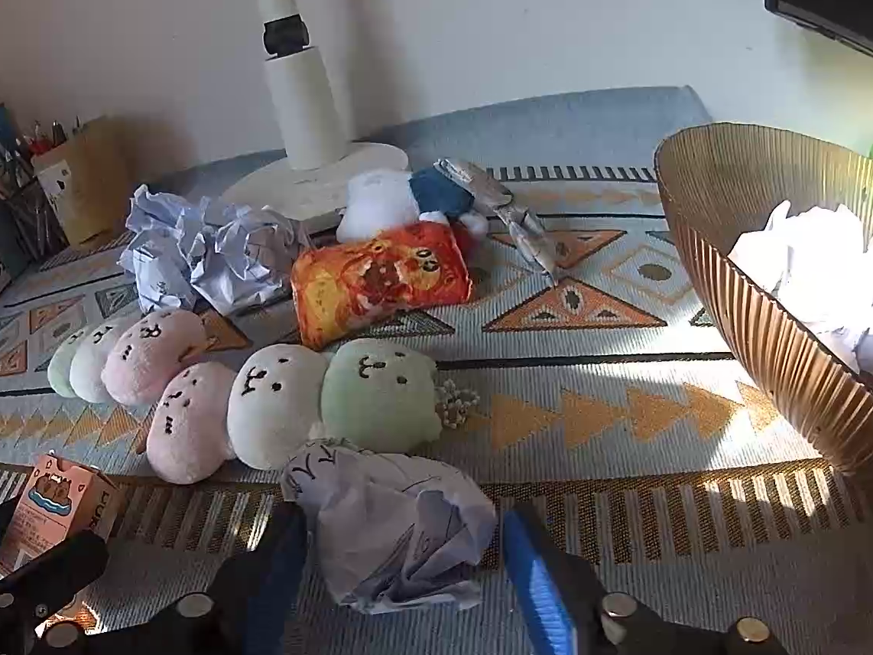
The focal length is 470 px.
The ribbed golden bowl at pixel 777,340 stays put; if you carried the crumpled paper ball there, would you move it right or left across the image?
[a] right
[b] left
Answer: [a] right
With the ribbed golden bowl at pixel 777,340 as the fixed target, is the box at pixel 63,509 moved down or up in the image?
[a] up
[b] down
Answer: [a] up
Taking the ribbed golden bowl at pixel 777,340 as reference, does the box at pixel 63,509 lie to the right or left of it in the picture?
[a] left
[b] right
Answer: [a] left
With the crumpled paper ball as the fixed target, is the ribbed golden bowl at pixel 777,340 moved down or up in the image?
[a] up
[b] down
Answer: [b] down
For grasp planning: is the width of the crumpled paper ball more than 63 millimetres?
[a] Yes
[b] No
Answer: [b] No
